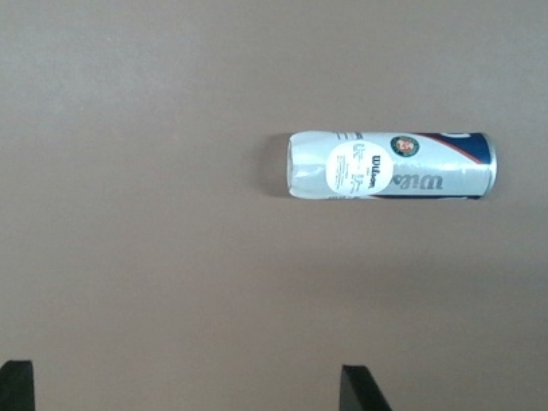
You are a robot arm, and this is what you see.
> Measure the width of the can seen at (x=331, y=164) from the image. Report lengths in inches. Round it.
Something like 3 inches.
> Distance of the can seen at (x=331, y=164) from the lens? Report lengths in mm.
Roughly 544 millimetres from the viewpoint.
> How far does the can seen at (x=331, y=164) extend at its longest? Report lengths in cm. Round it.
Somewhere around 22 centimetres.
